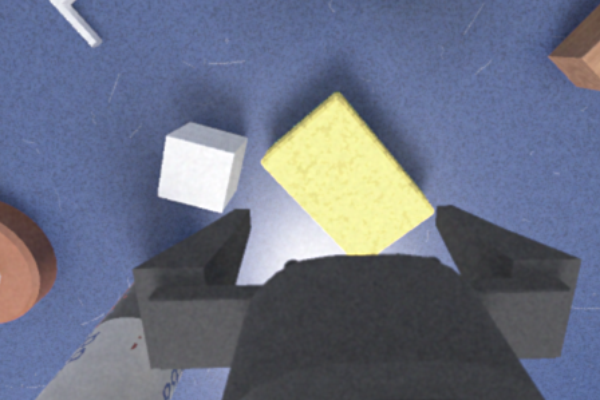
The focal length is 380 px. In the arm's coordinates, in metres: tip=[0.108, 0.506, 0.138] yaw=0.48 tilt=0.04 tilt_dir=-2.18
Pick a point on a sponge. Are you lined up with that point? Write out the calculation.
Sponge: pixel (347, 178)
Going straight down, the gripper lands at: (341, 175)
Gap right in the picture ≈ 0.004 m
Gap up in the picture ≈ -0.002 m
Picture right, in the arm's axes = (cos(yaw), sin(yaw)) = (cos(0.48), sin(0.48)) = (0.887, 0.462)
Picture up, in the arm's axes = (-sin(yaw), cos(yaw)) = (-0.462, 0.887)
Move = gap right × picture right + gap up × picture up = 0.004 × (0.887, 0.462) + (-0.002) × (-0.462, 0.887) = (0.004, 0.000) m
New position = tip + move = (0.108, 0.506) + (0.004, 0.000) = (0.112, 0.506) m
Length of the move = √(0.004² + 0.000²) = 0.004 m
Lined up (within 0.02 m)? 0.004 < 0.02, so yes
